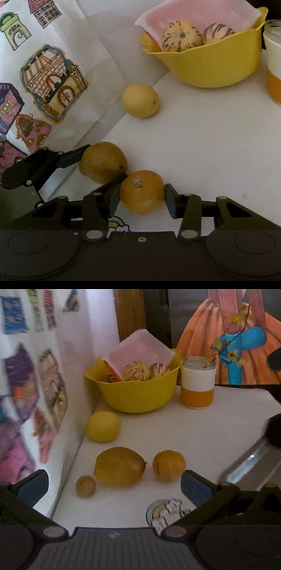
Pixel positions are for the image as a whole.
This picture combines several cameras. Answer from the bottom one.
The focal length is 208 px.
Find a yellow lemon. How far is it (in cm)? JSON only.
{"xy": [103, 426], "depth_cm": 35.2}
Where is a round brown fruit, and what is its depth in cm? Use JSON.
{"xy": [168, 466], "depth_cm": 25.6}
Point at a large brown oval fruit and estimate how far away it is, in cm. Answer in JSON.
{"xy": [119, 470], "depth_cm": 25.5}
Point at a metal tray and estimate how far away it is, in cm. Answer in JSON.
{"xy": [249, 465], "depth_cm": 26.2}
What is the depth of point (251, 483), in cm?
23.8
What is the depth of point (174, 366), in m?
0.434
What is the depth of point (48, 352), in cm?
25.2
